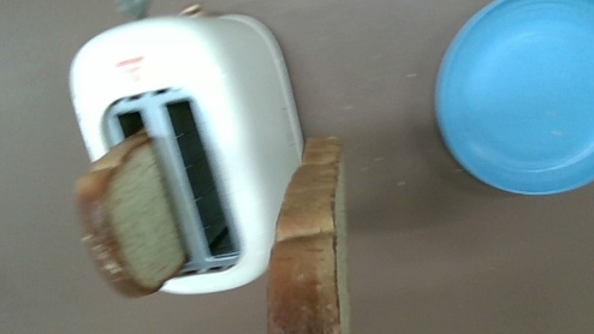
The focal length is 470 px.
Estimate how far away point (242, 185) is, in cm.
35.6
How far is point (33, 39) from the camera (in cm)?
50.9
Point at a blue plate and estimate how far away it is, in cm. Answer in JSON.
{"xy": [547, 81], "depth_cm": 45.1}
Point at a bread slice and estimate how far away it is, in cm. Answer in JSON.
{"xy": [134, 243], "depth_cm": 31.7}
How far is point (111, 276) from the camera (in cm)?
30.5
